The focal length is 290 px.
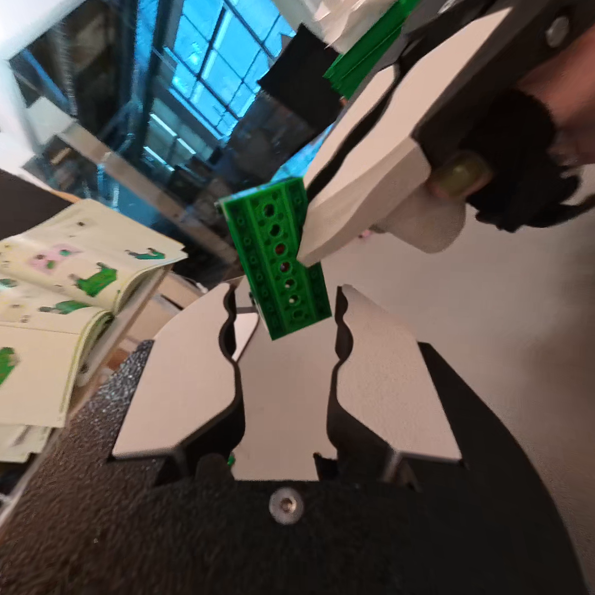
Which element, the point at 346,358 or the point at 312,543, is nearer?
the point at 312,543

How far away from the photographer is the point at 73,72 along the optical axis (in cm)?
324.0

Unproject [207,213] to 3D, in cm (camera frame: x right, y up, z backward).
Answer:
(-131.4, 118.8, -406.8)

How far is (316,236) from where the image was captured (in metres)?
0.112

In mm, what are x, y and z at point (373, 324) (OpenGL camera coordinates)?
(26, -10, -101)

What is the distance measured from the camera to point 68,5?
211.2 centimetres

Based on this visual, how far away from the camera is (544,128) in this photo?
9.9 cm

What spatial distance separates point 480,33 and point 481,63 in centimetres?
1.7

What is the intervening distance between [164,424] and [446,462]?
63 mm

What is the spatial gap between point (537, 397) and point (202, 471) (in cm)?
16.9

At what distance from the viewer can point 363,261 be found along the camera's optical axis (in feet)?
1.112

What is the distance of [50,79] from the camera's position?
293.9 cm

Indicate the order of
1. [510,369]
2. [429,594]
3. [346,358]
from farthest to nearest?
[510,369]
[346,358]
[429,594]

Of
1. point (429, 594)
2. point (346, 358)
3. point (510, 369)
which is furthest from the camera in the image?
point (510, 369)

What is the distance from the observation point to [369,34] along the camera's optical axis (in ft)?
1.604

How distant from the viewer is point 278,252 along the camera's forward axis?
4.70 inches

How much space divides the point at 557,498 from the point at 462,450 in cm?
10.8

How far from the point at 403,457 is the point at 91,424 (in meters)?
0.071

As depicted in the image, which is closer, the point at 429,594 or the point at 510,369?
the point at 429,594

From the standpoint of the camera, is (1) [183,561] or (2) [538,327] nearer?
(1) [183,561]

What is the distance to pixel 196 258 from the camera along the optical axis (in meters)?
4.173

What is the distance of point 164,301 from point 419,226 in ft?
4.147

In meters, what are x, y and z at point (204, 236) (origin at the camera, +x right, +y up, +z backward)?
(-1.329, 0.845, -3.965)
